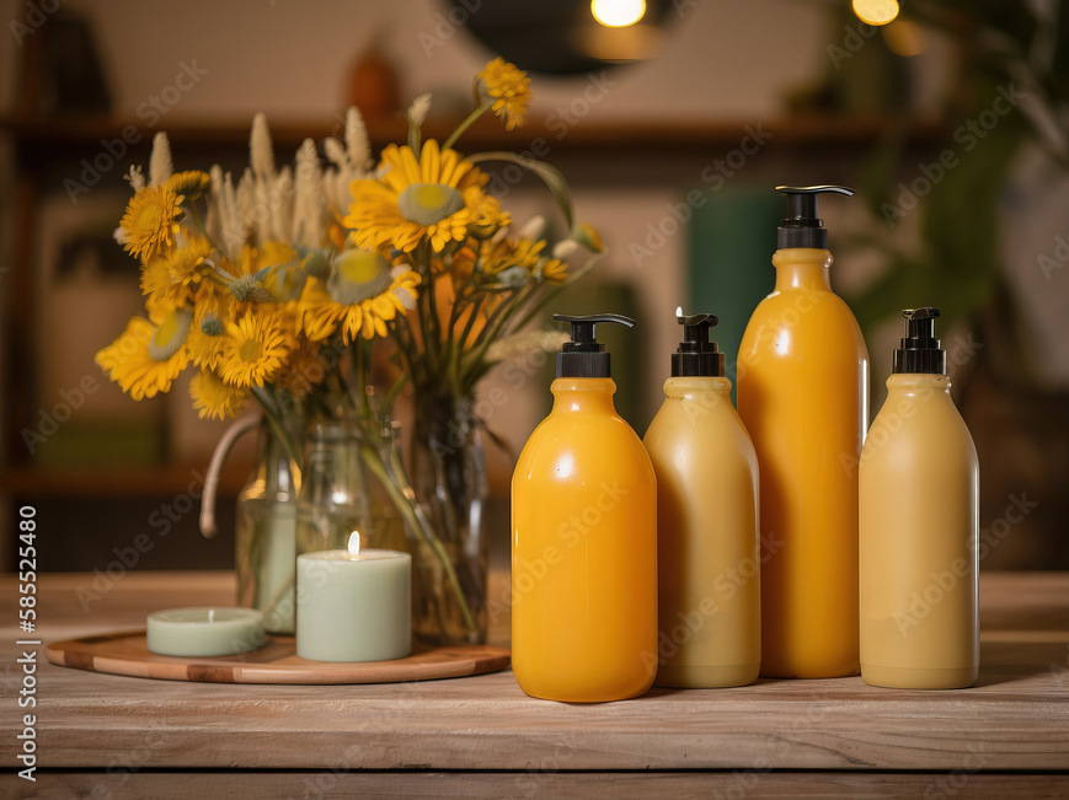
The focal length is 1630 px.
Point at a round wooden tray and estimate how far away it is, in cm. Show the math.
Pixel: (266, 664)
Edges: (44, 653), (502, 667)
Apparent size = √((502 - 44)² + (667 - 653)²) = 458 px
True size ≈ 24.6 cm
Depth = focal length × true size / apparent size = 1630 × 24.6 / 458 = 87.6 cm
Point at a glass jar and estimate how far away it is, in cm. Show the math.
Pixel: (267, 536)
Edges: (267, 425), (270, 632)
Apparent size = √((270 - 267)² + (632 - 425)²) = 207 px
True size ≈ 12.3 cm
Depth = focal length × true size / apparent size = 1630 × 12.3 / 207 = 96.9 cm
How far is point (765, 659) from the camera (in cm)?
85.5
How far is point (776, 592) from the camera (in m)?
0.84
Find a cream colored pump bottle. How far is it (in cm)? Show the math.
Pixel: (918, 529)
Edges: (918, 687), (921, 307)
Apparent size = √((921 - 918)² + (687 - 307)²) = 380 px
True size ≈ 19.0 cm
Depth = focal length × true size / apparent size = 1630 × 19.0 / 380 = 81.5 cm
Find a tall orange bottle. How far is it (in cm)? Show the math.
Pixel: (806, 451)
Edges: (802, 189), (810, 676)
Apparent size = √((810 - 802)² + (676 - 189)²) = 487 px
True size ≈ 25.2 cm
Depth = focal length × true size / apparent size = 1630 × 25.2 / 487 = 84.3 cm
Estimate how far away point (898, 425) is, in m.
0.81
